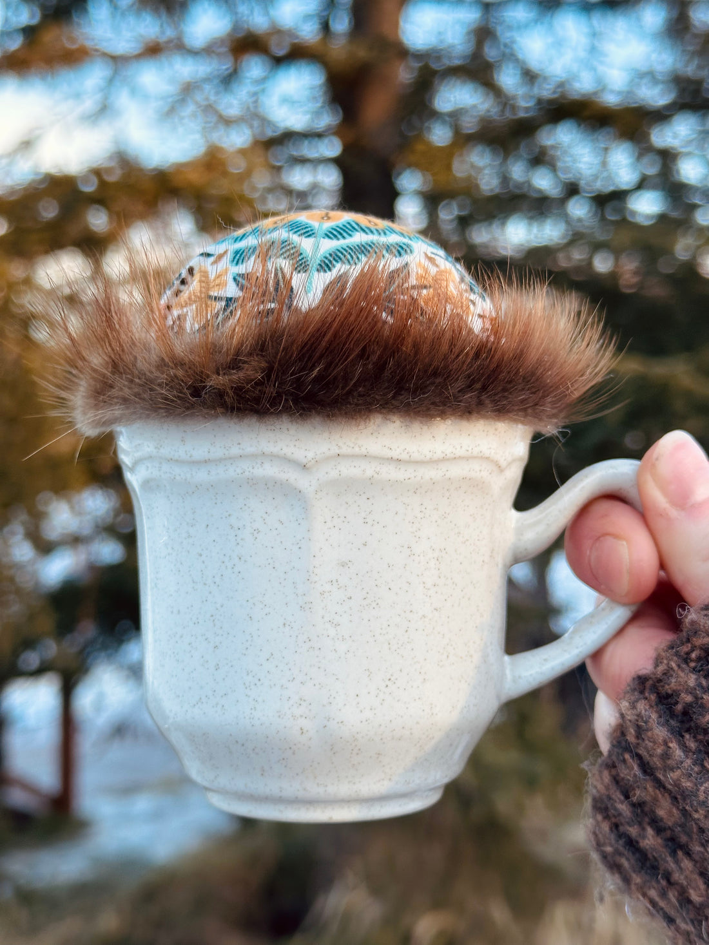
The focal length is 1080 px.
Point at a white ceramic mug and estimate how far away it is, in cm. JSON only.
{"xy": [339, 602], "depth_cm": 20.5}
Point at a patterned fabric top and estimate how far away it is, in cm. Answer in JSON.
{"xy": [313, 262], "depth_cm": 20.4}
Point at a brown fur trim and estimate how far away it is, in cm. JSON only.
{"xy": [323, 354], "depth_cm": 19.2}
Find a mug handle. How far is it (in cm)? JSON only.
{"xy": [536, 542], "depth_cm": 23.1}
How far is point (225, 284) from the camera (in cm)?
20.3
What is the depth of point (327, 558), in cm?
20.4
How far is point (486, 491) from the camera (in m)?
0.216
